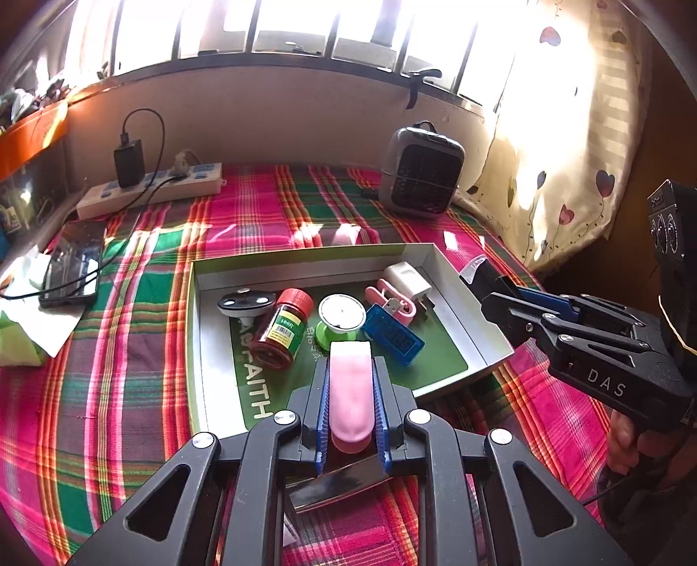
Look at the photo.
1. Point column 310, row 263 and the pink case near column 350, row 392: distance (inches)? Digits only.
6.2
2. How far does the camera sit from the heater near column 421, row 172 (inches)? Digits only.
13.4
3. Is the green tray near column 435, row 361 out past 4 in from the camera? Reply YES or NO.
YES
4. Find the depth of point column 479, row 385. Answer in inches. Digits only.
8.2
5. Can you tell how far the pink case near column 350, row 392 is from the camera (inches)? Digits only.
4.0
6. Tell me how far into the scene point column 169, row 294 sits, measured from the camera. Answer in inches. Digits only.
8.1
